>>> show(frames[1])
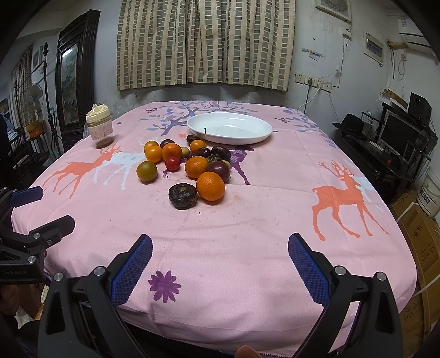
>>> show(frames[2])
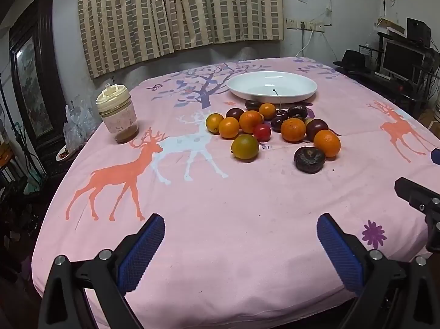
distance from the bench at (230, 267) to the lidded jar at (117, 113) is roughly 360 millimeters
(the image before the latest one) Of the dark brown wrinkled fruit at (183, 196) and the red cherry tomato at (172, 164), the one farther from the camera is the red cherry tomato.
